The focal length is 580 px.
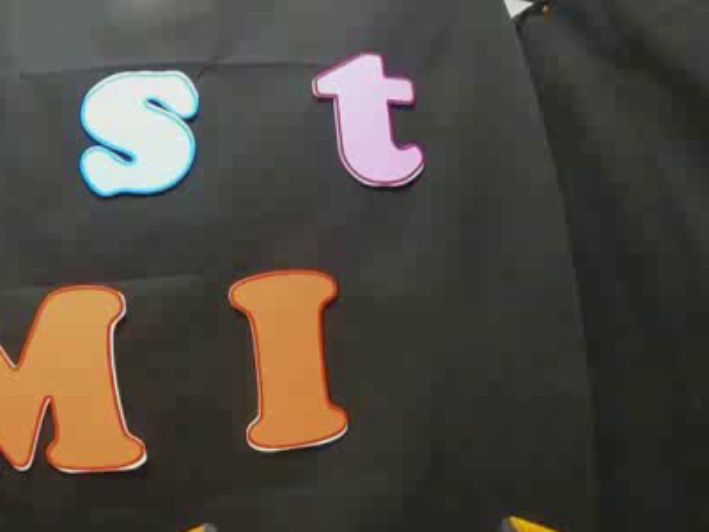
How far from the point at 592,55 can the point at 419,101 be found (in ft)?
1.417

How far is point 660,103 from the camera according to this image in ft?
3.297

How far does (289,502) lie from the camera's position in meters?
0.860

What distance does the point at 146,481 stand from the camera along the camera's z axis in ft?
2.553

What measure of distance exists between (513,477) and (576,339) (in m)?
0.359

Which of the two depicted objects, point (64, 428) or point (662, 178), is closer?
point (64, 428)

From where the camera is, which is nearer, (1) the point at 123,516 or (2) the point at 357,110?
(1) the point at 123,516

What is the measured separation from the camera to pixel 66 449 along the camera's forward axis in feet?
2.429

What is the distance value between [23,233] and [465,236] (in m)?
0.786

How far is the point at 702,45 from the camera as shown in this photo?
0.904 m

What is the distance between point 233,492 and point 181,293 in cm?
36.3

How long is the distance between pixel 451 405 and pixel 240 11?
36.94 inches

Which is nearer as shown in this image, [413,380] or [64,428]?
[64,428]

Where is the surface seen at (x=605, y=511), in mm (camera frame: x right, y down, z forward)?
(559, 612, 1087)

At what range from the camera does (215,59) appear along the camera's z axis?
38.25 inches

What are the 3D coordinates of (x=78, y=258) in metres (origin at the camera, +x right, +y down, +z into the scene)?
(-0.421, -0.016, 0.814)

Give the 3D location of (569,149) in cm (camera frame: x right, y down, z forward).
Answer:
(47.6, -29.3, 119.4)

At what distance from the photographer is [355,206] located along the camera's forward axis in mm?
1017

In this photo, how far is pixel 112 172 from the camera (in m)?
0.861

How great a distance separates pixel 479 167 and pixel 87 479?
0.965 metres

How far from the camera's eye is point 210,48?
97.3 centimetres
